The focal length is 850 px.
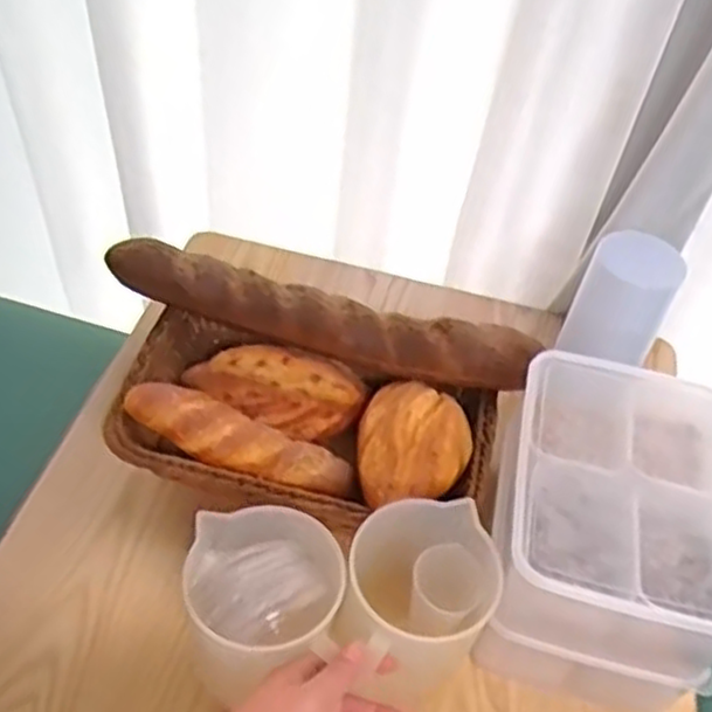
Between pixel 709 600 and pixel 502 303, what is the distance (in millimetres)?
475

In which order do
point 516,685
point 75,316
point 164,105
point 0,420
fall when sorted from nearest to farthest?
point 516,685 < point 164,105 < point 75,316 < point 0,420

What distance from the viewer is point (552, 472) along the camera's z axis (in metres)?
0.675

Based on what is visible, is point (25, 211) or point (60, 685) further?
point (25, 211)

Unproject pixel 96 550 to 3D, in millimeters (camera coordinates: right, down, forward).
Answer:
(-236, 176, 767)

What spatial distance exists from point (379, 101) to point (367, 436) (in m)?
0.401

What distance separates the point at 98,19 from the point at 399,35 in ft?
1.266

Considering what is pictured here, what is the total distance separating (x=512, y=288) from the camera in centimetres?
107.8

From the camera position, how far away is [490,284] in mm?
1071

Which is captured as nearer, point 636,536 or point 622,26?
point 636,536

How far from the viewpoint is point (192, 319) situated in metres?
0.921

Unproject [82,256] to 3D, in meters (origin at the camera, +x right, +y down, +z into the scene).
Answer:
(-0.494, -0.179, 1.501)

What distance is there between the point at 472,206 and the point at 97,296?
2.872 feet

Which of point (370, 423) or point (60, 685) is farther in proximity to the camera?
point (370, 423)

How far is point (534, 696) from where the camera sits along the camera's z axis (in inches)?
28.09

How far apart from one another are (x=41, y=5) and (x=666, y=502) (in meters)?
1.006

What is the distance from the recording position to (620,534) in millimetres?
651

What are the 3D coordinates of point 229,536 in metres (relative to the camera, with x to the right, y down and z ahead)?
(-0.096, 0.136, 0.644)

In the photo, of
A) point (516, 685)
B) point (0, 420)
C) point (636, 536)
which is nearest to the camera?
point (636, 536)

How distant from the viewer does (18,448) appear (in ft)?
6.058

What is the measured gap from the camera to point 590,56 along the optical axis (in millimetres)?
825

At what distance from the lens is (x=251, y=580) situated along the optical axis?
0.611 meters

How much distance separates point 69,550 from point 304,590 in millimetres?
267
